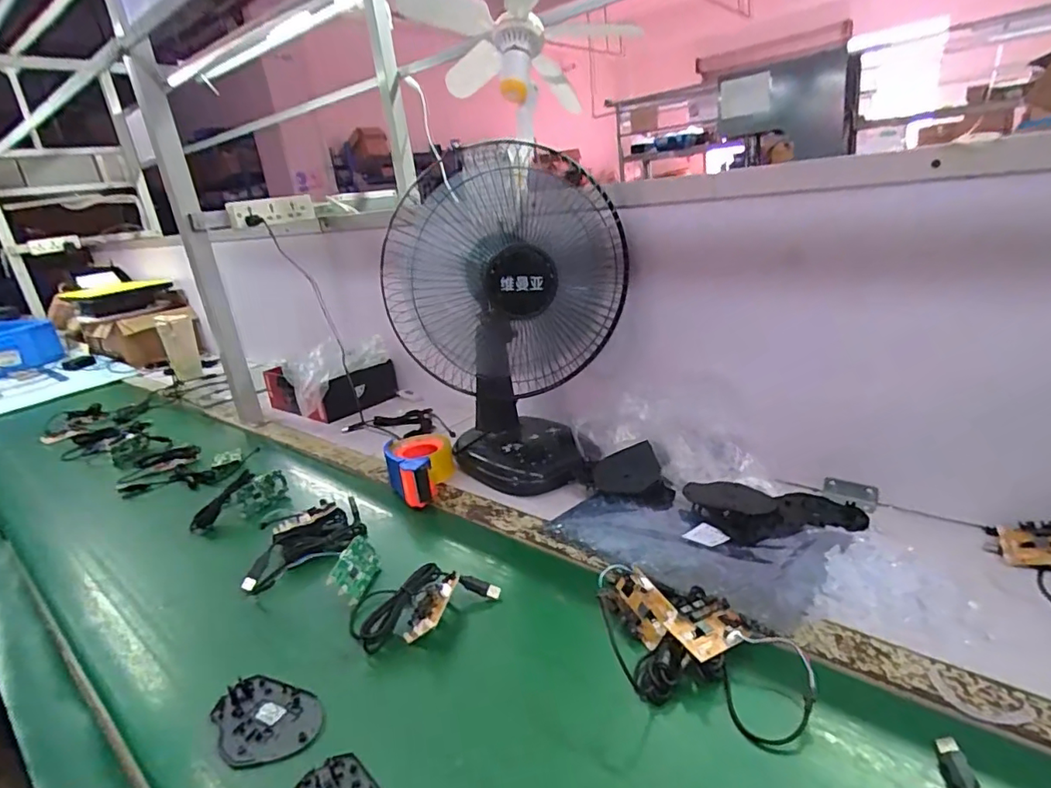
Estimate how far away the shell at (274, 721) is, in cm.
47.6
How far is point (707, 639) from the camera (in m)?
0.466
